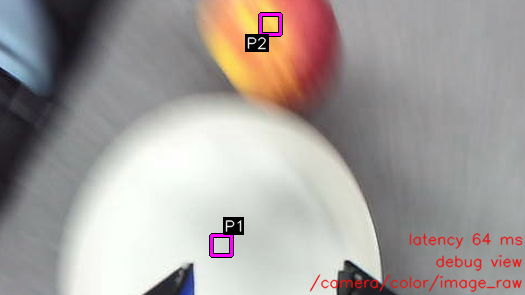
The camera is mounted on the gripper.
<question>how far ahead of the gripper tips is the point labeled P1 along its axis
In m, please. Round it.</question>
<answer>0.17 m</answer>
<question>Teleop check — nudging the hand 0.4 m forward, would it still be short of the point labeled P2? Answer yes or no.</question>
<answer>no</answer>
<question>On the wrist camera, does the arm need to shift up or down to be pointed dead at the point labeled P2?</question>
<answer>up</answer>
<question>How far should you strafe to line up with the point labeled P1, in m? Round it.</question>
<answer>left by 0.03 m</answer>
